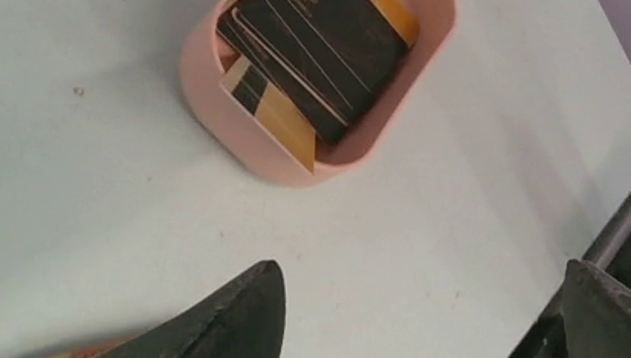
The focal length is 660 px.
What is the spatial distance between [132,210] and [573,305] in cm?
21.7

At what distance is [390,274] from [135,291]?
0.14m

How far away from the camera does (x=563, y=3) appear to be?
591 mm

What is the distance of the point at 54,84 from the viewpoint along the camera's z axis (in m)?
0.30

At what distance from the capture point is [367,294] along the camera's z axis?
359 millimetres

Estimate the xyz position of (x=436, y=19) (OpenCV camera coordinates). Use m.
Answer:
(0.079, -0.104, 0.421)

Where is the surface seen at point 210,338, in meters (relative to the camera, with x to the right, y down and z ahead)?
(-0.015, 0.024, 0.102)

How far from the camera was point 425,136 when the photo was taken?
1.393 ft

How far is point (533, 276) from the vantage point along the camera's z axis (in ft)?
1.46

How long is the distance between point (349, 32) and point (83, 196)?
0.582ft

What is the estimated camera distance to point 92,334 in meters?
0.28

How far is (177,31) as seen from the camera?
1.124 ft

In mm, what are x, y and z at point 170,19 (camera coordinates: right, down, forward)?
(-69, -78, 342)

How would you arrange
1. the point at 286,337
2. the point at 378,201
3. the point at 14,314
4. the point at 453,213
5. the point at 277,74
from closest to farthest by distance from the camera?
the point at 14,314 < the point at 286,337 < the point at 277,74 < the point at 378,201 < the point at 453,213

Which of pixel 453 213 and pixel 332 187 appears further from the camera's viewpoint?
pixel 453 213

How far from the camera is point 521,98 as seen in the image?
502 millimetres

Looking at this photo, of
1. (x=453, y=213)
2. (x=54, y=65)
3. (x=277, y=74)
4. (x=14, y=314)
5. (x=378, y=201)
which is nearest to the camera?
(x=14, y=314)

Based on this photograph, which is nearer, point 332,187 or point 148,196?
point 148,196

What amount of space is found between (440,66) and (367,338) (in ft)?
0.67

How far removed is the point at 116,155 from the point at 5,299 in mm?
74

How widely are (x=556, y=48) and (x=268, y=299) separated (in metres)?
0.50

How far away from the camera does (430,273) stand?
390 mm

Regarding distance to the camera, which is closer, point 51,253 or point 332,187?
point 51,253
